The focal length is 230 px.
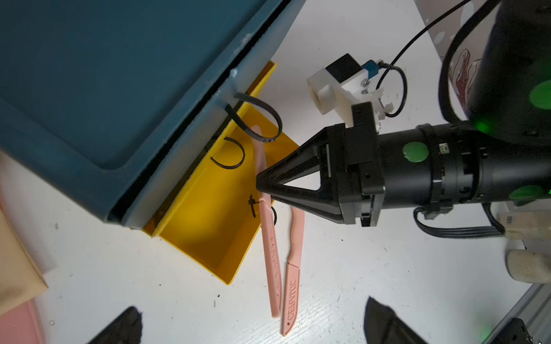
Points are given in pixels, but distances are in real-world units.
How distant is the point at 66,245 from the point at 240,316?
0.220 m

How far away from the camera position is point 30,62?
0.082 metres

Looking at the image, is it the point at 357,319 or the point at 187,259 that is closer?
the point at 187,259

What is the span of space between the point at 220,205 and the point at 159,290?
4.78 inches

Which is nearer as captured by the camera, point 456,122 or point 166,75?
point 166,75

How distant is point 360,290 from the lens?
0.382 m

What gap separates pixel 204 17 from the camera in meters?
0.118

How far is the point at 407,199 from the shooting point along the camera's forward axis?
0.173m

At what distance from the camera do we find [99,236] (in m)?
0.252

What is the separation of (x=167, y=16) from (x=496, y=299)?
0.707 m

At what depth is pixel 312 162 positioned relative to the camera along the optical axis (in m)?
0.195

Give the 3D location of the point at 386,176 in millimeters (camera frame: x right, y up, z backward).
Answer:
(75, -3, -170)

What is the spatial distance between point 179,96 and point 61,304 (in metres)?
0.275

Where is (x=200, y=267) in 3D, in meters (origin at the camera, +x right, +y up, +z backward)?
(-0.097, -0.116, -0.291)

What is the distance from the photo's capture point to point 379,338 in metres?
0.088

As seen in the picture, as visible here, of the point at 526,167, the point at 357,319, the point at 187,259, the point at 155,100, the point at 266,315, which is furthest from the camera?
the point at 357,319

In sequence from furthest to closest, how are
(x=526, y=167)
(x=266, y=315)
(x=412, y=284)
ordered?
1. (x=412, y=284)
2. (x=266, y=315)
3. (x=526, y=167)

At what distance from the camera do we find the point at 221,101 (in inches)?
5.05

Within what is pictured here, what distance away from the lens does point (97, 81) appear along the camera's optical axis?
90 millimetres

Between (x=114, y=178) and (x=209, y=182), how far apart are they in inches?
9.36

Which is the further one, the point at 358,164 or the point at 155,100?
the point at 358,164

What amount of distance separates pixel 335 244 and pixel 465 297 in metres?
0.306

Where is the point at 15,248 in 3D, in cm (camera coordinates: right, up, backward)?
(-25.2, -6.9, -20.1)
